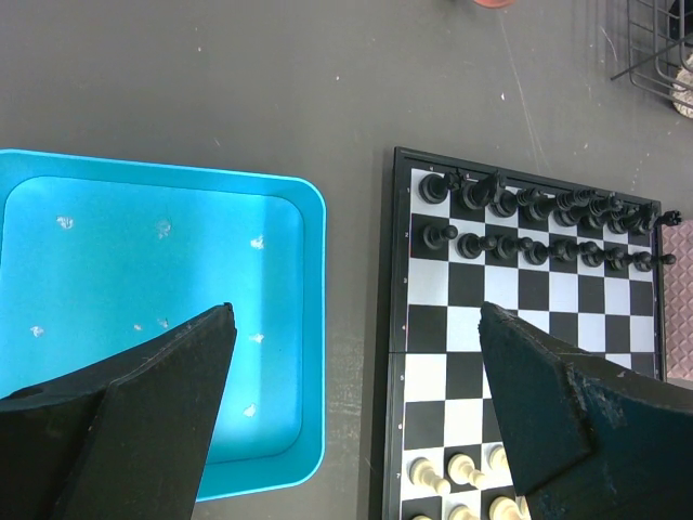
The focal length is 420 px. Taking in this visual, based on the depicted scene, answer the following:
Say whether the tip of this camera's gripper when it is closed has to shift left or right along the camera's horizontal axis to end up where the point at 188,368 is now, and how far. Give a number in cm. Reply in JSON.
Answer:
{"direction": "left", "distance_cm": 4.4}

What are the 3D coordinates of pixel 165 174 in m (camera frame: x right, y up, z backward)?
(-0.112, 0.052, -0.253)

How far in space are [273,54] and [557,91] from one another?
0.29 metres

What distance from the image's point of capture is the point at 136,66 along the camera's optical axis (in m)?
0.28

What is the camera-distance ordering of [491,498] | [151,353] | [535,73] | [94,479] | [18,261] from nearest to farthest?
[94,479], [151,353], [18,261], [491,498], [535,73]

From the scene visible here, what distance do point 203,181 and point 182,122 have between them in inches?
2.25

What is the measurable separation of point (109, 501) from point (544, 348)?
9.6 centimetres

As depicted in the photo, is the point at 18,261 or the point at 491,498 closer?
the point at 18,261

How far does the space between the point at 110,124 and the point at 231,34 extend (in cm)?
11.0

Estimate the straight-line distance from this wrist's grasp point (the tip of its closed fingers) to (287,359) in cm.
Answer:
16.9

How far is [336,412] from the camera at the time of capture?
315mm

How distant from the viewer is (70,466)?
66 millimetres

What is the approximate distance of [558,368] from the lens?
0.09m

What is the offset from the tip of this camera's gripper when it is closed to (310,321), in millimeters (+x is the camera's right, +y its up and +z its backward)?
(-29, -22, -138)

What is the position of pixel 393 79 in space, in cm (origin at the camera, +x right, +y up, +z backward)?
(3.5, 15.4, -35.9)

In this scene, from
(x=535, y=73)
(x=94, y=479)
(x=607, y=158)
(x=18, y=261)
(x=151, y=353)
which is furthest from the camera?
(x=607, y=158)

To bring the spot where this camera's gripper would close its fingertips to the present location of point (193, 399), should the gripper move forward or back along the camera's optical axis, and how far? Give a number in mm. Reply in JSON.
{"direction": "back", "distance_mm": 36}

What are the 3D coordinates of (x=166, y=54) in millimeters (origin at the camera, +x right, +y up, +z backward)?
(-130, 144, -292)

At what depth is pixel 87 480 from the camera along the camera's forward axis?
70mm

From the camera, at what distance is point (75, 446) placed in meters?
0.07

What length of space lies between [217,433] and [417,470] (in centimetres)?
14.5

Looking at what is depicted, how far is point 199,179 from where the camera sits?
0.26m

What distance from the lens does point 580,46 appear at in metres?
0.45

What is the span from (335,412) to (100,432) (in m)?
0.26

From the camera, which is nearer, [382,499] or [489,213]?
[382,499]

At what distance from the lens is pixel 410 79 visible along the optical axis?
36.5cm

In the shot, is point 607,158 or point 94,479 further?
point 607,158
